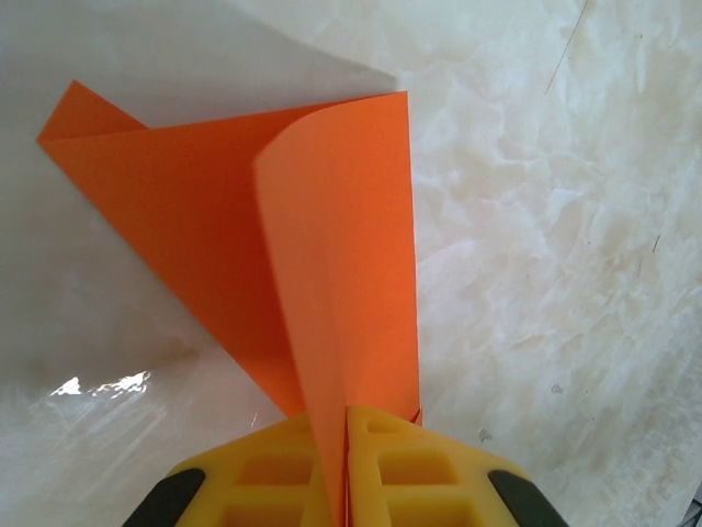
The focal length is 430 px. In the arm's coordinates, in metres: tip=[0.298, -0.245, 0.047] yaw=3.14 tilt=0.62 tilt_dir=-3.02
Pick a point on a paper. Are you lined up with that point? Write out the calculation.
Paper: at (329, 242)
Where the gripper would land, going straight down: (285, 361)
Error right in the image ≈ 0.016 m
Error up in the image ≈ 0.030 m
Image right, in the arm's axes = (cos(yaw), sin(yaw)) = (cos(3.14), sin(3.14)) = (-1.000, 0.002)
Image up, in the arm's axes = (-sin(yaw), cos(yaw)) = (-0.002, -1.000)
Move = error right * image right + error up * image up = 0.016 * (-1.000, 0.002) + 0.030 * (-0.002, -1.000) = (-0.016, -0.030) m
Target = tip + move = (0.298, -0.245) + (-0.016, -0.030) = (0.282, -0.275) m
Length of the move = sqrt((-0.016)^2 + (-0.030)^2) = 0.034 m
Lined up (within 0.02 m)? 0.034 >= 0.02, so no
